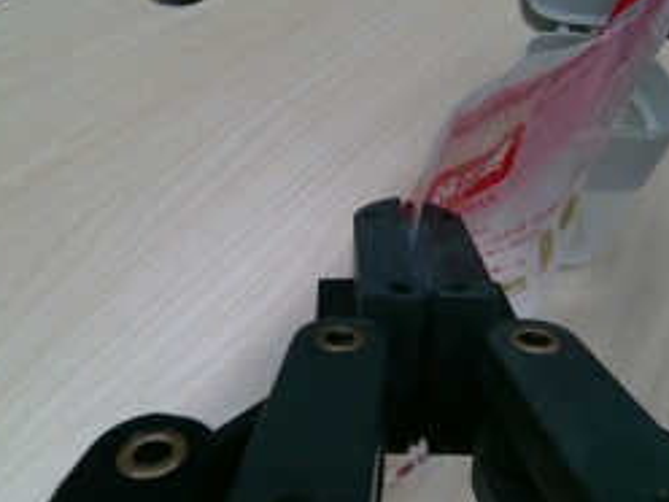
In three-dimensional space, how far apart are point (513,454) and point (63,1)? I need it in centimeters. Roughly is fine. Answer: My estimate is 50 cm.
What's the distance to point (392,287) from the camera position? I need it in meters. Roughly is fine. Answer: About 0.09 m.
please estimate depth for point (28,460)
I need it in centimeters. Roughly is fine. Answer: 25 cm from the camera.
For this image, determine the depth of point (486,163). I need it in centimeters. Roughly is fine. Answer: Looks like 14 cm.
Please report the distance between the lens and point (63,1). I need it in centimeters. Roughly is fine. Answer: Its depth is about 46 cm.
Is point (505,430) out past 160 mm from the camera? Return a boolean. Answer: false
